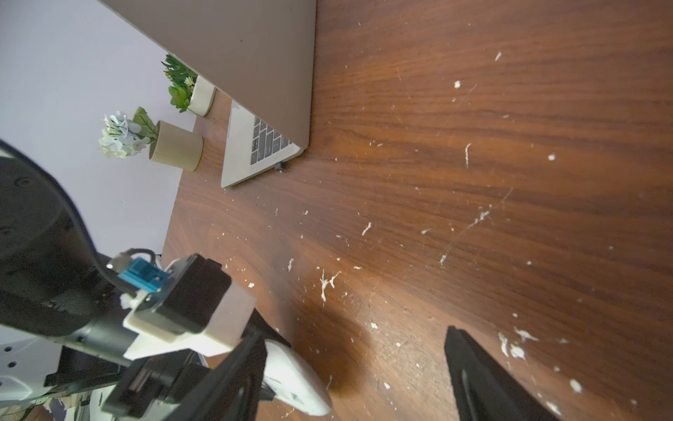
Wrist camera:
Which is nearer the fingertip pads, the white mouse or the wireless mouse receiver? the white mouse
